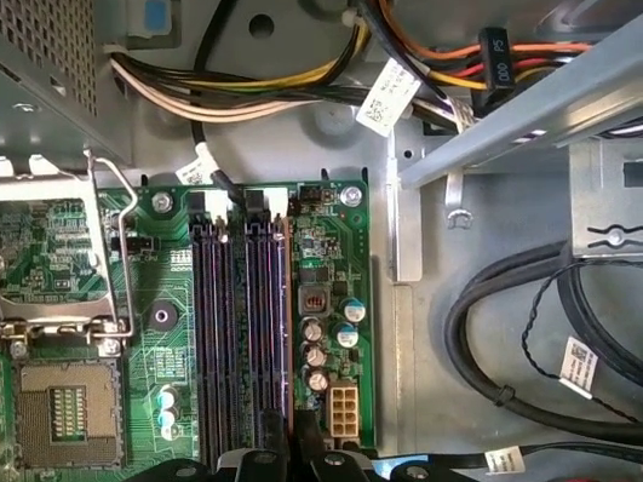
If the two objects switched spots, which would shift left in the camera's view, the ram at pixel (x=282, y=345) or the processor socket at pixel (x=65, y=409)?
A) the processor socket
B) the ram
B
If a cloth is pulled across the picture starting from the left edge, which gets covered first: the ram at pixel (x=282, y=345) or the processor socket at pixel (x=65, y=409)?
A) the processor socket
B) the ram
A
